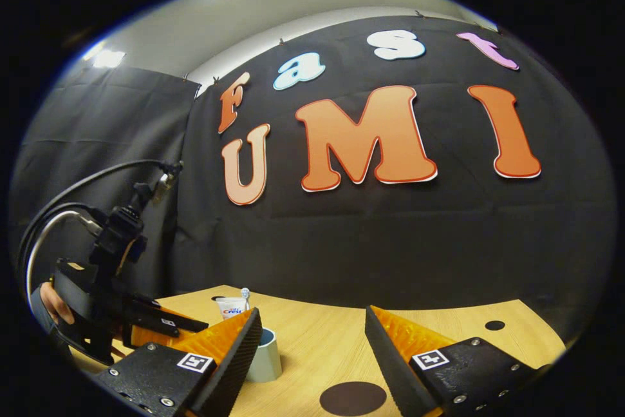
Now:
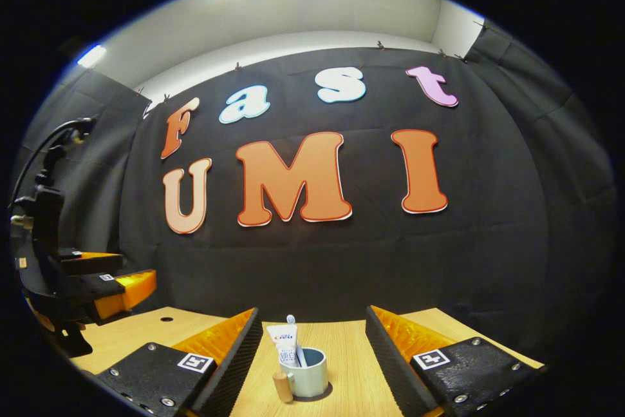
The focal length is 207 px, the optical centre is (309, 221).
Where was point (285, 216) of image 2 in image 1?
[357, 177]
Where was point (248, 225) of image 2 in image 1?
[314, 190]
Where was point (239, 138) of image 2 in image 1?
[297, 101]
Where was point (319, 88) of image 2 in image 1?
[375, 48]
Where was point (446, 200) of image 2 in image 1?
[539, 165]
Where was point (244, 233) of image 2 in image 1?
[309, 200]
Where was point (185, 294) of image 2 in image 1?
[244, 271]
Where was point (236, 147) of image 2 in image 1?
[295, 109]
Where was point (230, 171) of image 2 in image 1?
[291, 134]
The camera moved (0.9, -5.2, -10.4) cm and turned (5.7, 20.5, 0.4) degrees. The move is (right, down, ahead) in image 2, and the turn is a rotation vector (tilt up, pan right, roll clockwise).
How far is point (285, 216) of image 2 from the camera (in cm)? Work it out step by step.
Same point in image 1: (357, 177)
Lens distortion: too large to triangulate
Depth by eye ≈ 63.3 cm
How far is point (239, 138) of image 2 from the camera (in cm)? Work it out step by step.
Same point in image 1: (297, 101)
Lens distortion: too large to triangulate
Depth by eye ≈ 69.4 cm
